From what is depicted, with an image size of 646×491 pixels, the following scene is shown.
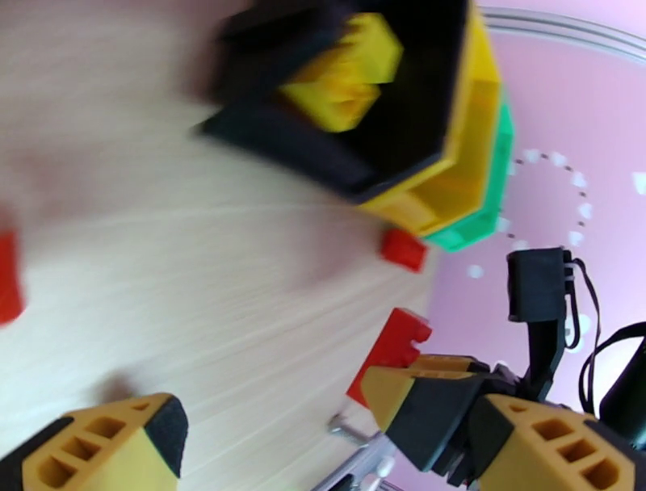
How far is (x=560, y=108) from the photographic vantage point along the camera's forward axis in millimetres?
380

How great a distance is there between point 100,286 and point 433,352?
572 millimetres

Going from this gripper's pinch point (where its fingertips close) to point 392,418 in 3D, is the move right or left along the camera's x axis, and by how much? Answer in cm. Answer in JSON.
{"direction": "right", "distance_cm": 3.4}

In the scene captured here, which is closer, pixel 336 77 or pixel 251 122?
pixel 251 122

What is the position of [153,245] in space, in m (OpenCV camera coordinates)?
(-0.080, -0.004, 0.145)

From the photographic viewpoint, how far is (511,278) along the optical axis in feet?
0.582

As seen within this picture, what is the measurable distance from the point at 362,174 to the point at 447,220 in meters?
0.136

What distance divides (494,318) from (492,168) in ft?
0.858

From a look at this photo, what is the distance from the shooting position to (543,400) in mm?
146

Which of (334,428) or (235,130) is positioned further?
(334,428)

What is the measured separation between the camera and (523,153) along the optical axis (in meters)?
0.438

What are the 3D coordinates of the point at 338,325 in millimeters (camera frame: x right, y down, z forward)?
(12, 63, 296)

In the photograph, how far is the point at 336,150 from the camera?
162 millimetres

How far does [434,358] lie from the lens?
0.698 feet

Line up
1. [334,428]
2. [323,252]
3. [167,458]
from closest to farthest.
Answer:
[167,458]
[323,252]
[334,428]

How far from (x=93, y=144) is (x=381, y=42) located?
17.2cm

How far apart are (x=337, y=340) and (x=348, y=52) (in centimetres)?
23.6

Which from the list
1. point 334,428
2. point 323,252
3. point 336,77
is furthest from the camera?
point 334,428

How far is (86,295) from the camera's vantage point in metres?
0.121

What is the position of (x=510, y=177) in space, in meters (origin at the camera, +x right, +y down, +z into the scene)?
(0.289, -0.118, 0.459)

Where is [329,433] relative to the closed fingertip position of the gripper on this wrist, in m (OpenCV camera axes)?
(0.002, 0.155, 0.254)

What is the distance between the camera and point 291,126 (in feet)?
0.441

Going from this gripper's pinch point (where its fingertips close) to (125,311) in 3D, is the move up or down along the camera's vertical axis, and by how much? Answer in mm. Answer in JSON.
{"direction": "up", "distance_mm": 20}

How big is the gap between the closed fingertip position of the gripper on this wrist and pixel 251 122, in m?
0.109

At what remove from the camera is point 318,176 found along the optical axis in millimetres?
175

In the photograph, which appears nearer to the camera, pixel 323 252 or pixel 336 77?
pixel 336 77
